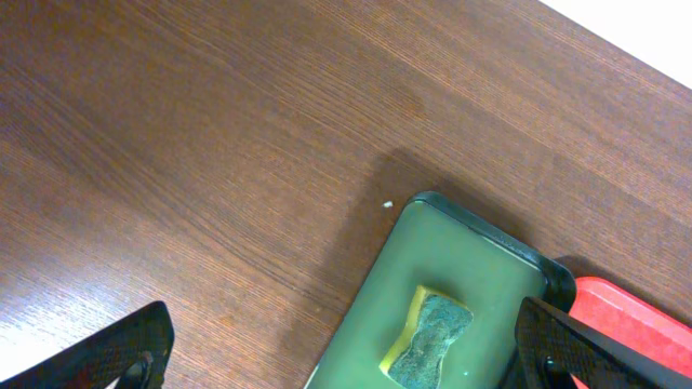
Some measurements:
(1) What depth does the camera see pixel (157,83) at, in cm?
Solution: Around 36.1cm
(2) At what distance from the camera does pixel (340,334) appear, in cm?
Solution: Around 35.0cm
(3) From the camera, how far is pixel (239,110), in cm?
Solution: Around 36.5cm
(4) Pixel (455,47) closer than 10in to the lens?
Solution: No
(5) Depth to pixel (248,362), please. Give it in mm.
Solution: Around 344mm
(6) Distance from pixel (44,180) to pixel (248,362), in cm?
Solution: Around 27.0cm
